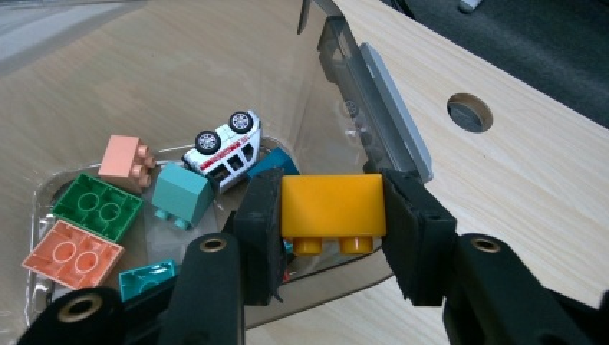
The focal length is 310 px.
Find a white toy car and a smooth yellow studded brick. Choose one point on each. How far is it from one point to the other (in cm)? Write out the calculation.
White toy car: at (224, 148), depth ≈ 21.7 cm
Smooth yellow studded brick: at (331, 206), depth ≈ 9.4 cm
Offset across the image ≈ 6.8 cm
Depth offset = 21.7 - 9.4 = 12.3 cm
Straight-line distance = sqrt(offset across the image^2 + depth offset^2) = sqrt(6.8^2 + 12.3^2) = 14.1 cm
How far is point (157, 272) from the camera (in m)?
0.195
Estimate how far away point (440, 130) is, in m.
0.305
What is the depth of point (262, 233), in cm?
7.2
